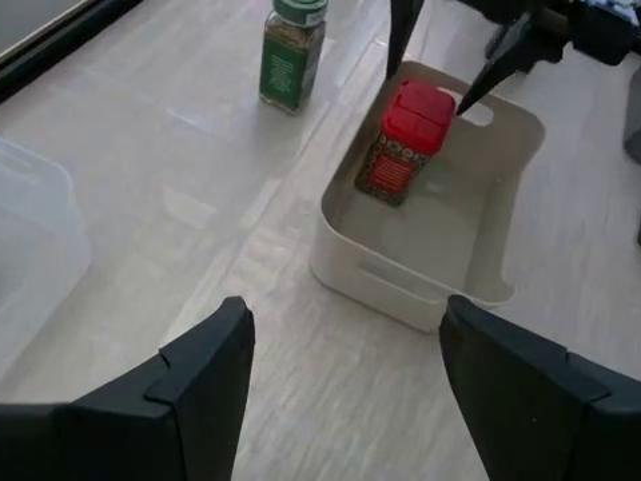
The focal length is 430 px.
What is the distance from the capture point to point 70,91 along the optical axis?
387 millimetres

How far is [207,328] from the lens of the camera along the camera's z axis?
8.4 centimetres

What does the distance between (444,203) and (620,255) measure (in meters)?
0.18

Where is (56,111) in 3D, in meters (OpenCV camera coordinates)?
(-0.234, -0.114, 0.373)

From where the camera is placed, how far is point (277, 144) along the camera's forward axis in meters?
0.40

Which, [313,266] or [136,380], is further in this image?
[313,266]

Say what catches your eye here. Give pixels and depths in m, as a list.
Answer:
- white tray (482, 254): 0.373 m

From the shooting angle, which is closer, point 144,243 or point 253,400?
point 253,400

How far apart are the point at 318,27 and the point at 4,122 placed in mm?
278

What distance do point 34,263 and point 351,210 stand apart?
0.821 ft

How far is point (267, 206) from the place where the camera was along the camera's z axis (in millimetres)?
368

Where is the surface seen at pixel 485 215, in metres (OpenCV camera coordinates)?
(0.151, -0.022, 0.401)

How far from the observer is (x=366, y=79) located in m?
0.47

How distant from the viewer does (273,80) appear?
400 mm

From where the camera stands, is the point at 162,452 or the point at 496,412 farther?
the point at 496,412

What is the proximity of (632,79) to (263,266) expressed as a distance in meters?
0.56

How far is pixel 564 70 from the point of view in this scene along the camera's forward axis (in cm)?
55.8

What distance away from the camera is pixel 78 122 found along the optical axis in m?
0.37
